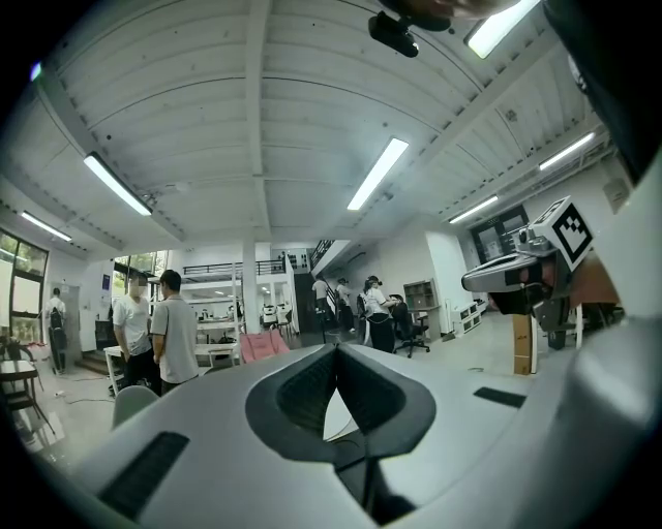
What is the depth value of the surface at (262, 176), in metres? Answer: 1.554
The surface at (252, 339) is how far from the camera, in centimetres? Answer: 216.3
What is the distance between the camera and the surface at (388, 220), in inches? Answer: 141.8
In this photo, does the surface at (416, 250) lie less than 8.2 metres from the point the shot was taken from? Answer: Yep.
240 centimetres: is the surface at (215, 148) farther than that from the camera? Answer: Nope.
